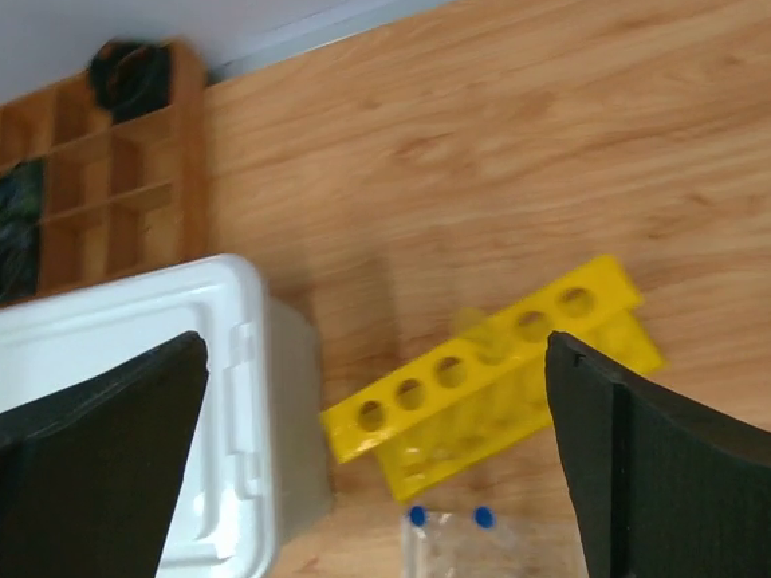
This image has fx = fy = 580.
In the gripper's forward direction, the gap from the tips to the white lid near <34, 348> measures 15.0 centimeters.
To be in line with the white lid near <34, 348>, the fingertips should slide 26.6 centimeters left.
